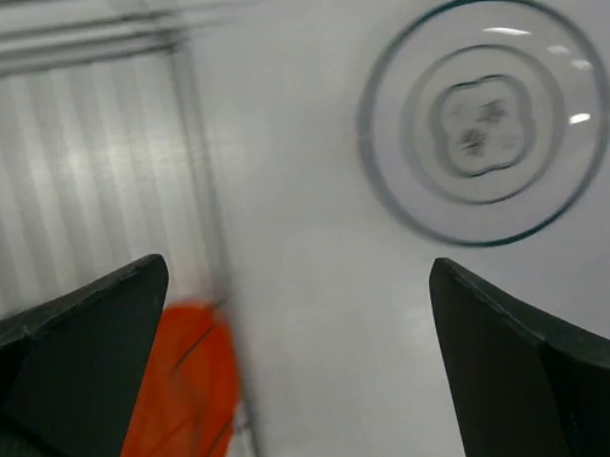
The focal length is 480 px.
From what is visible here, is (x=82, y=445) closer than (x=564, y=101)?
Yes

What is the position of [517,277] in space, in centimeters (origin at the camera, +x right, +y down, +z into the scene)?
(17.3, 4.0, 38.6)

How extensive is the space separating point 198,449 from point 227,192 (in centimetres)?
19.0

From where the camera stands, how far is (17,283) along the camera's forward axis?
375 mm

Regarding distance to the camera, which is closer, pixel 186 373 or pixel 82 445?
pixel 82 445

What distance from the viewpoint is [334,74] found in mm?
341

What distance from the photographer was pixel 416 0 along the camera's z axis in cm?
32.9

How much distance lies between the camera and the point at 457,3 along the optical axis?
0.327 metres

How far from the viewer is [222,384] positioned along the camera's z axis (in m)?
0.376

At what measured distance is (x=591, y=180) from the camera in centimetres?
36.6

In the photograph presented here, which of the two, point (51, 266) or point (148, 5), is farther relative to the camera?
point (51, 266)

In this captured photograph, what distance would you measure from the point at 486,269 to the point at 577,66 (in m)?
0.169

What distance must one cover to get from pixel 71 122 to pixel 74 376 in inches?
11.67

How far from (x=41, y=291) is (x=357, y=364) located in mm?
259

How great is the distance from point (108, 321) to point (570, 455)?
9.4 centimetres

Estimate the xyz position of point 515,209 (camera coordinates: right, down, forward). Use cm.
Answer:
(16.3, -1.5, 36.4)

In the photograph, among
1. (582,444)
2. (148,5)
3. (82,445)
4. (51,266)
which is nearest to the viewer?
(582,444)

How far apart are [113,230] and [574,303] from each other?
14.82 inches

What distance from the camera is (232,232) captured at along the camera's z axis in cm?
36.9

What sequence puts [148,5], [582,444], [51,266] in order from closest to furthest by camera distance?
[582,444] → [148,5] → [51,266]

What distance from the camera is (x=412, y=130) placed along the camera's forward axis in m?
0.344

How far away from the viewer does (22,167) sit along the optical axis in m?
0.351

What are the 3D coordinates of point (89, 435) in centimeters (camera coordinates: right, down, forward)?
(-4.6, 4.4, 10.3)
